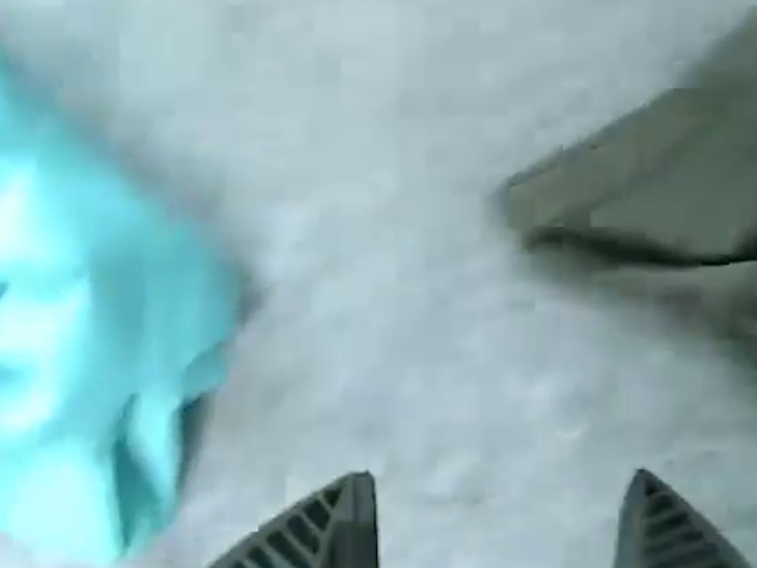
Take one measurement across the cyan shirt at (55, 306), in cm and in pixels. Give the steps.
True size ≈ 14.5 cm
Edges: (55, 109), (55, 556)
Size in the image = 556 - 109 = 447 px
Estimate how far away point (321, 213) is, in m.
0.271
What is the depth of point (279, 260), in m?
0.273
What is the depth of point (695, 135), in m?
0.264
